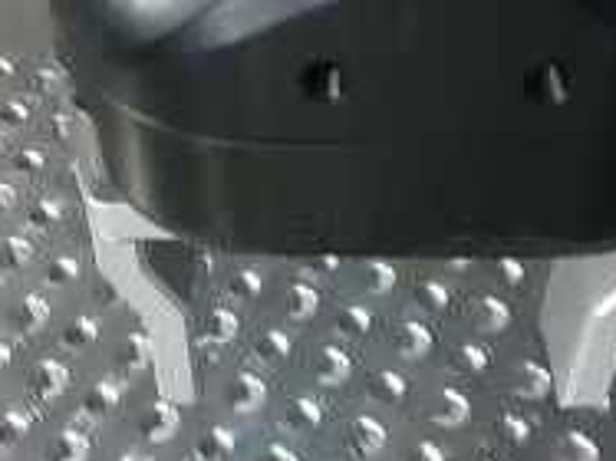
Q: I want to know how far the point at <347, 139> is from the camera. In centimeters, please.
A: The depth is 8.9 cm.
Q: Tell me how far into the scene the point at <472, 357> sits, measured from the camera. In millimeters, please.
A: The depth is 226 mm.
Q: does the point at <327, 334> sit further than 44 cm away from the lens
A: No.
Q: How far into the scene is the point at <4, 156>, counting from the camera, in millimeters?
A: Close to 269 mm.
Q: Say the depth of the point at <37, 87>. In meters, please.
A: About 0.289 m from the camera.
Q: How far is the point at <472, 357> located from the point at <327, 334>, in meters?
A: Roughly 0.033 m.
